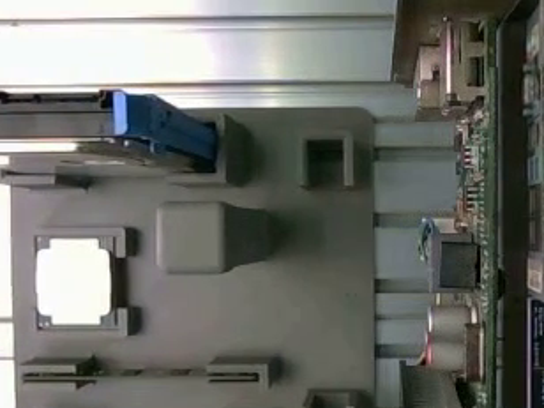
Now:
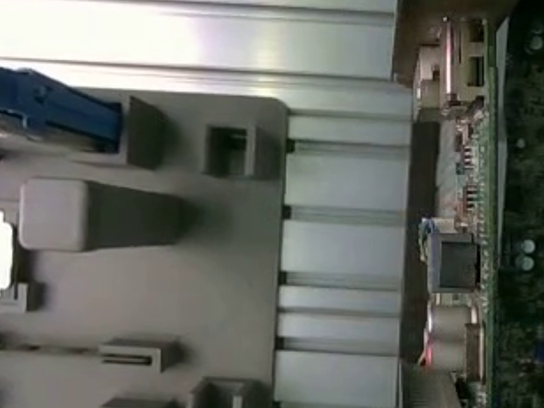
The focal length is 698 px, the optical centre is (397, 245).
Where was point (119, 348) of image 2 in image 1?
[225, 367]
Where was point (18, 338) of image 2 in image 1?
[119, 363]
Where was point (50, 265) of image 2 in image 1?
[146, 289]
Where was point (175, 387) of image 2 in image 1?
[279, 402]
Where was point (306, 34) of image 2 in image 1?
[386, 41]
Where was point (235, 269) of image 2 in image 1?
[331, 280]
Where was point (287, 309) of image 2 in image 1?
[383, 317]
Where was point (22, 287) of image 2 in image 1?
[121, 312]
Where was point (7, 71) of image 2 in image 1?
[140, 98]
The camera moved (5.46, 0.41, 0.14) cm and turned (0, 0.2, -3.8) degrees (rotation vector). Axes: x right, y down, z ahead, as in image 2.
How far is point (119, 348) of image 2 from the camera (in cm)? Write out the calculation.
Match in image 1: (225, 367)
Lens distortion: small
With the camera's turn undone = (225, 367) rotated by (0, -0.2, 3.8) degrees = (215, 355)
Disparity in x = 215 - 119 = 96 px
Pixels from centre = 215 - 397 = -182 px
Depth = (focal length * move right - pixels from centre * move ahead) / disparity = (698 * 5.46 - (-182) * 0.14) / 96 = (3811.08 - (-25.48)) / 96 = 3836.56 / 96 = 40.0 cm
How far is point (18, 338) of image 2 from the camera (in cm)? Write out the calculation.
Match in image 1: (119, 363)
Lens distortion: small
With the camera's turn undone = (119, 363) rotated by (0, -0.2, 3.8) degrees = (109, 344)
Disparity in x = 109 - 18 = 91 px
Pixels from centre = 109 - 397 = -288 px
Depth = (focal length * move right - pixels from centre * move ahead) / disparity = (698 * 5.46 - (-288) * 0.14) / 91 = (3811.08 - (-40.32)) / 91 = 3851.4 / 91 = 42.3 cm
